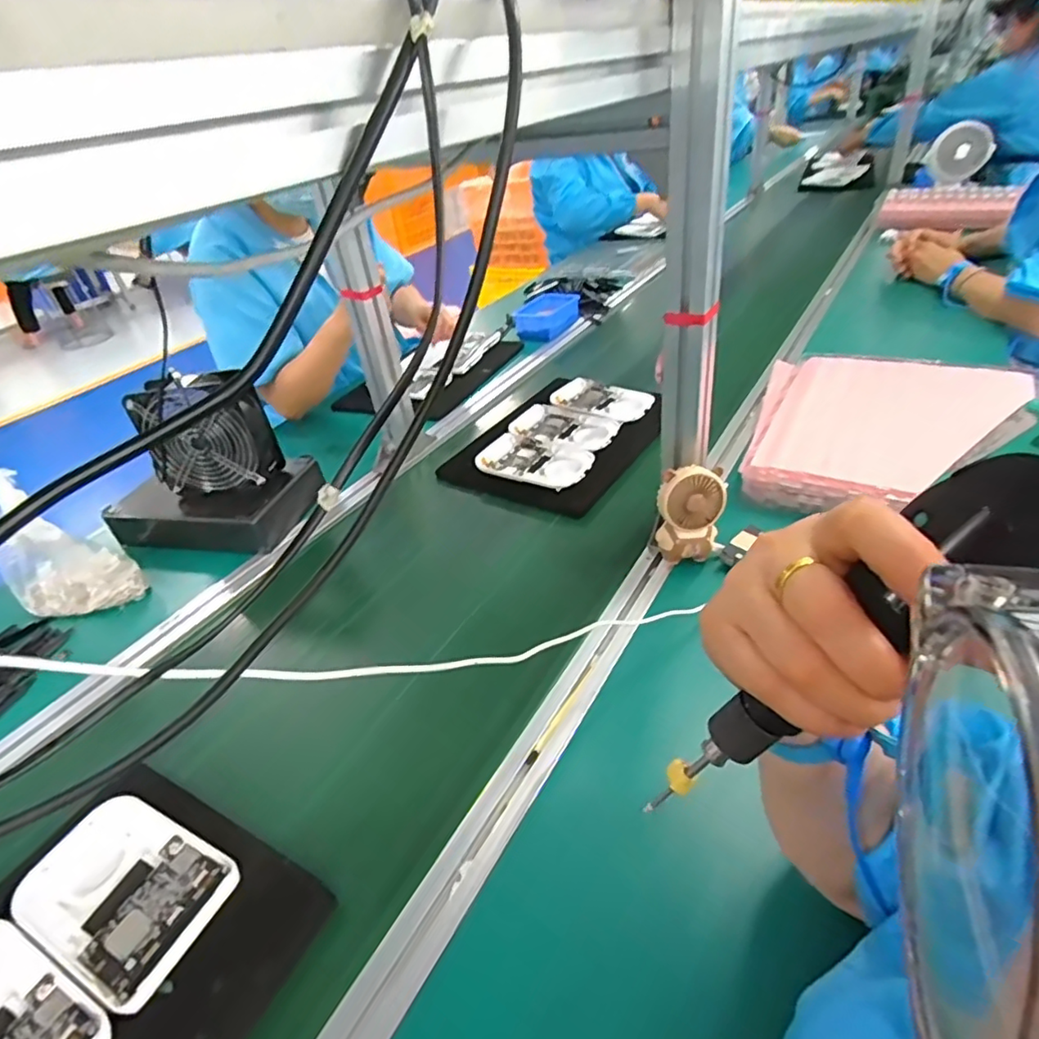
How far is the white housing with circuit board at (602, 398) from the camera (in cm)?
96.1
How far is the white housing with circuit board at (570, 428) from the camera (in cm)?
91.0
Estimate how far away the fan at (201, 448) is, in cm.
77.5
